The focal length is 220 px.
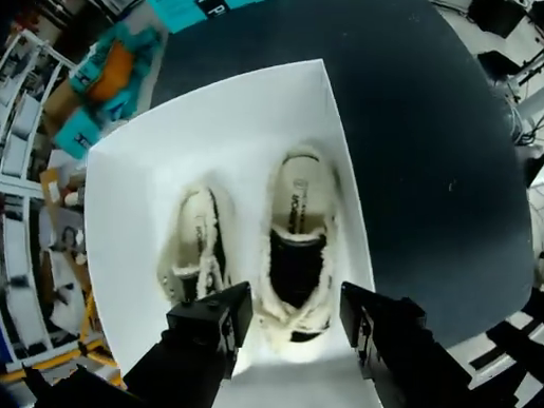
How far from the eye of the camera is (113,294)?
0.206 meters

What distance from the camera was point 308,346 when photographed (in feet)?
0.695

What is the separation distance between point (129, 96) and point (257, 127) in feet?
5.548

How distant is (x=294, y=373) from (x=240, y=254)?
0.650 feet

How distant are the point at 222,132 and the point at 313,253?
18.5 cm

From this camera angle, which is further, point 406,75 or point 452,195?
point 406,75

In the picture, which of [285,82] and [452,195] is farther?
[452,195]

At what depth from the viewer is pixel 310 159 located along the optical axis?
258 mm

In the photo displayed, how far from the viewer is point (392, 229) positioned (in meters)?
0.262

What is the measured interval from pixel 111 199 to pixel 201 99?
0.607 feet

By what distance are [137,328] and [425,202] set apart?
0.431m

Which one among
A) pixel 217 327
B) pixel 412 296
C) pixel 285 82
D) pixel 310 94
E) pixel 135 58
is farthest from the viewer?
pixel 135 58

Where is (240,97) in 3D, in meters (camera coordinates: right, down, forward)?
(-0.034, -0.107, 0.206)

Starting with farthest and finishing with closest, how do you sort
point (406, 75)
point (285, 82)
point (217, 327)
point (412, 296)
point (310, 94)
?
1. point (406, 75)
2. point (412, 296)
3. point (310, 94)
4. point (285, 82)
5. point (217, 327)

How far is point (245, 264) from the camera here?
29.3cm

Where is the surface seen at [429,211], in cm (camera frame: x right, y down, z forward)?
(21.6, 1.0, 25.3)

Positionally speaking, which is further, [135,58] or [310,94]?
[135,58]

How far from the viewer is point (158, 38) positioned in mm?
1404

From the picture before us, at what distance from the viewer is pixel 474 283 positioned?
0.723ft

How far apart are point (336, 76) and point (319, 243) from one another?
0.267m

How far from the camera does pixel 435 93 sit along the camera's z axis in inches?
10.47

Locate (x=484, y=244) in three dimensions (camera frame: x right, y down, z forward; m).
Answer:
(0.326, 0.062, 0.224)

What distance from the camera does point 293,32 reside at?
33.4cm
